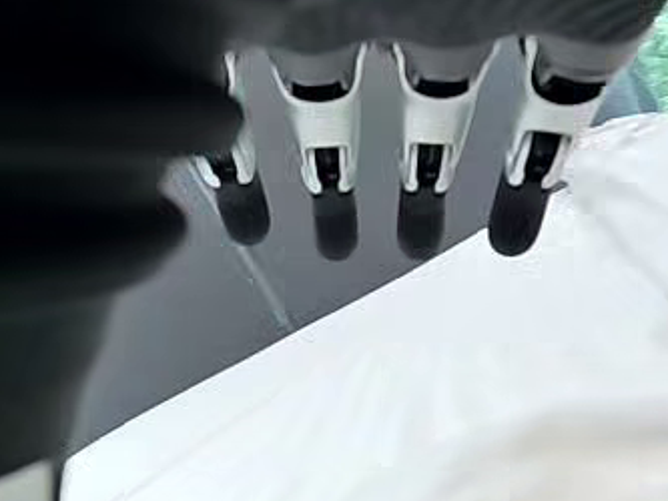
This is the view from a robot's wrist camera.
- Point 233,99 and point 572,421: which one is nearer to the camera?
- Looks like point 233,99.
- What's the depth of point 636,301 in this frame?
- Close to 0.369 m.
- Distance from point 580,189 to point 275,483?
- About 0.459 m, straight-line.
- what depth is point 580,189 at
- Around 0.679 m.
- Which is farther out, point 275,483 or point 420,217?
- It would be point 275,483.
